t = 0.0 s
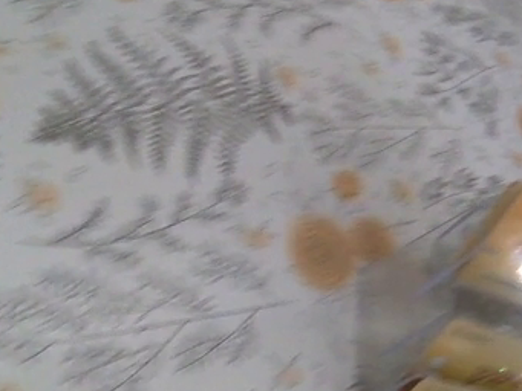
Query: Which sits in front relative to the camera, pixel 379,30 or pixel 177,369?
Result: pixel 177,369
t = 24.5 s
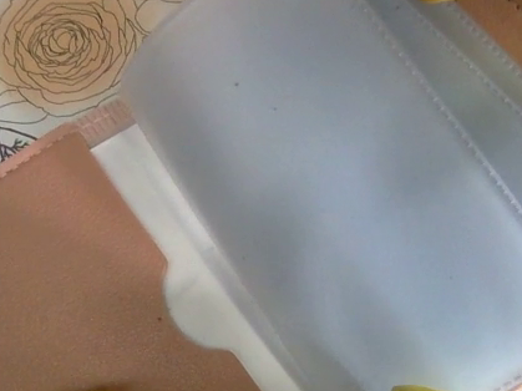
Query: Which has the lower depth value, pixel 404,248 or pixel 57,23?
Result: pixel 404,248
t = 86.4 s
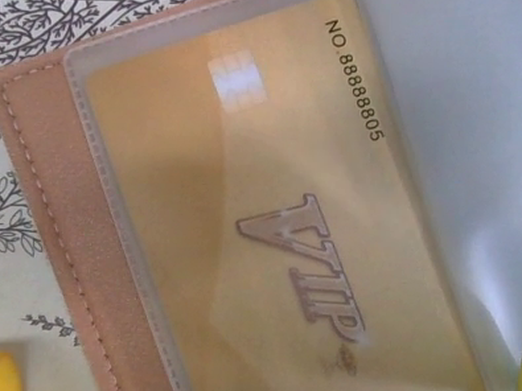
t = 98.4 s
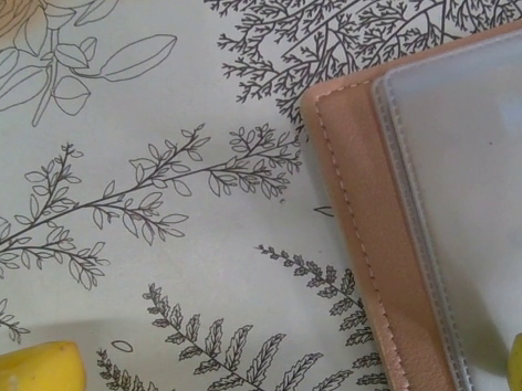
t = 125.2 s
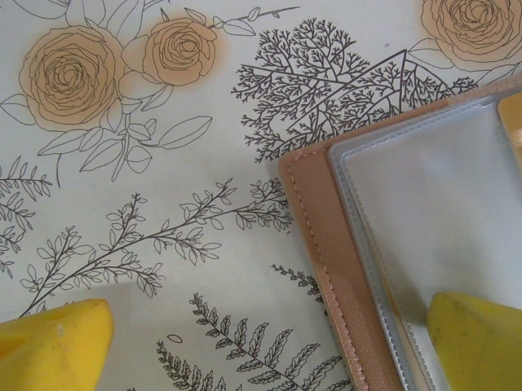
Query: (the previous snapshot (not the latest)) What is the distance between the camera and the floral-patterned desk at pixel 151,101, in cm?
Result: 10.7
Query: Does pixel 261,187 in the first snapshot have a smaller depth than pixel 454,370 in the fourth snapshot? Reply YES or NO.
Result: NO.
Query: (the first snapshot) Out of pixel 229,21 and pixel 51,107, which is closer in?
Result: pixel 51,107
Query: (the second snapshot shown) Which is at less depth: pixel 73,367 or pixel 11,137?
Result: pixel 73,367
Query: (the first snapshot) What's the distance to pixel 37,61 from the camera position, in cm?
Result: 31.3
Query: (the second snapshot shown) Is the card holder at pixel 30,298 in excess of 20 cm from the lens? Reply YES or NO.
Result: NO.
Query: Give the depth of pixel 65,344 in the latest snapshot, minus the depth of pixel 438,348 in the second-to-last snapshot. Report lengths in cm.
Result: -2.0
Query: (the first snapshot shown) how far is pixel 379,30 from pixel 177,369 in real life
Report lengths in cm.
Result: 31.3
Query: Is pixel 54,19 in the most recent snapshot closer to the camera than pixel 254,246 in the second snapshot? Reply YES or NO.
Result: NO.
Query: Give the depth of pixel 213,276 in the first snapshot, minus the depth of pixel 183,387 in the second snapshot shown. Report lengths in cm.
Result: 21.0
